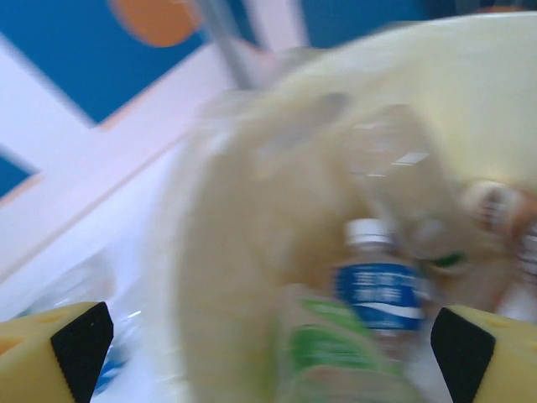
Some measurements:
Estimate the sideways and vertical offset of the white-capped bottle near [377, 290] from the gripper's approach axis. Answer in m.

0.078 meters right / 0.093 meters down

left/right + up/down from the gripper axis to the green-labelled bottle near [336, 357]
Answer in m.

0.031 meters right / 0.065 meters down

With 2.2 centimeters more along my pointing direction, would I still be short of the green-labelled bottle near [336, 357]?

yes

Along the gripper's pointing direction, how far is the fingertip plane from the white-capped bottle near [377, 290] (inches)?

4.6 inches

